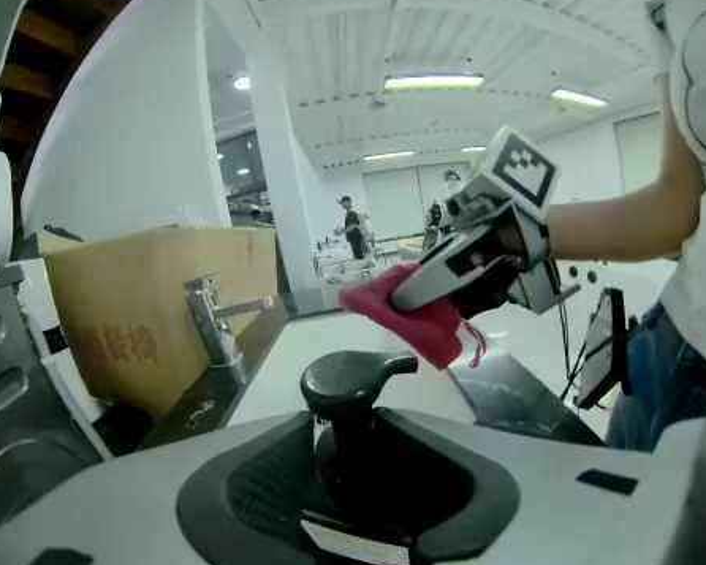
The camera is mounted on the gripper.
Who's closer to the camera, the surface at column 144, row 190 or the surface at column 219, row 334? the surface at column 219, row 334
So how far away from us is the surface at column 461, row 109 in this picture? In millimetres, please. approximately 3670 mm
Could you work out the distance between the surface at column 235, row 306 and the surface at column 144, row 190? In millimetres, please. approximately 1024 mm
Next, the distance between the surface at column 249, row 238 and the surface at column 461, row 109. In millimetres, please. approximately 4858 mm
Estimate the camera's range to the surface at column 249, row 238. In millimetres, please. approximately 635 mm
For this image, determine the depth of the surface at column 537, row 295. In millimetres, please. approximately 186 mm
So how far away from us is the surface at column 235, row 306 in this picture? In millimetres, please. approximately 373 mm
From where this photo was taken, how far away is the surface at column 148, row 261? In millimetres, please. approximately 370 mm
